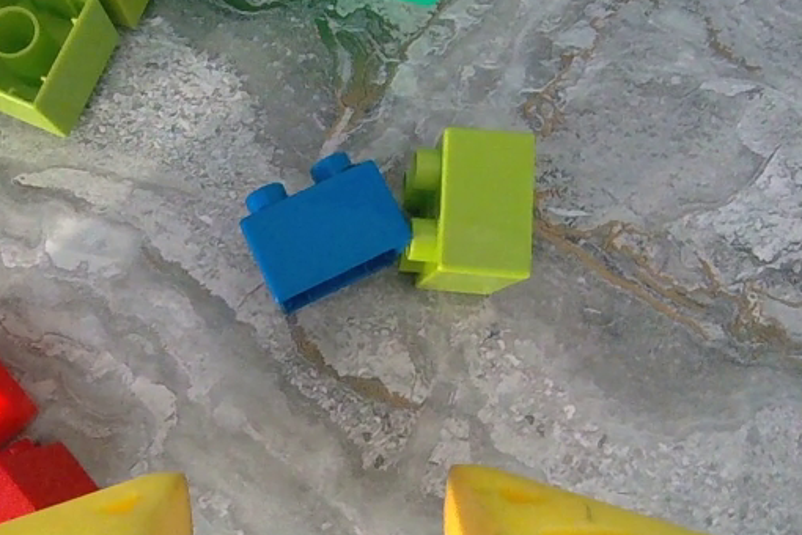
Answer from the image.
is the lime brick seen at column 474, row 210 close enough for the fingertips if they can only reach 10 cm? yes
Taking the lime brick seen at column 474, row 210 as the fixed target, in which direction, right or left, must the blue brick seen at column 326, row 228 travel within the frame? right
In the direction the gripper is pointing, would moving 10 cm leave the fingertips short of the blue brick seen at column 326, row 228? no
